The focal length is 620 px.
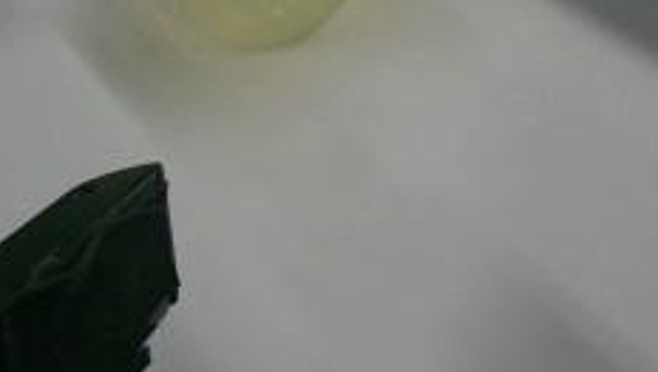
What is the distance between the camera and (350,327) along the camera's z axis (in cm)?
15.6

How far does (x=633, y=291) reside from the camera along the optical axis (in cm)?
14.1

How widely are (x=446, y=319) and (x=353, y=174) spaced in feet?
0.163

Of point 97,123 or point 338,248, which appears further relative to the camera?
point 97,123

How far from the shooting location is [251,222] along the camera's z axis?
7.01 inches

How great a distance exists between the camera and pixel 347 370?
0.496ft

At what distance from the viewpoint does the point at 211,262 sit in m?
0.175

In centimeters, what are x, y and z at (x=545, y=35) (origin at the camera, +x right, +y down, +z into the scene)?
(6.8, -4.7, 18.3)

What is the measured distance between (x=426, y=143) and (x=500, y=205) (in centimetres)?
2.9

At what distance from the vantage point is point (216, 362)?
161 mm

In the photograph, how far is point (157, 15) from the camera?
0.231 meters

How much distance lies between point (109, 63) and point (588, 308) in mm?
175

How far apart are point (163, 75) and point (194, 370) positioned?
10.1cm

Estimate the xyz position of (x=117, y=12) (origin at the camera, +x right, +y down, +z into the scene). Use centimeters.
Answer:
(-7.7, -6.4, 23.6)

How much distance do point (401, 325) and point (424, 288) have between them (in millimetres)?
11

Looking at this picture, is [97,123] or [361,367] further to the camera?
[97,123]

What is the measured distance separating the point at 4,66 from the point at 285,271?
140 millimetres

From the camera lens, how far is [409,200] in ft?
0.552

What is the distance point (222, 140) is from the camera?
0.639ft

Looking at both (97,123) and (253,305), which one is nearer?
(253,305)

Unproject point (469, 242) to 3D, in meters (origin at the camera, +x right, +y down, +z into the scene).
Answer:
(0.037, 0.015, 0.158)
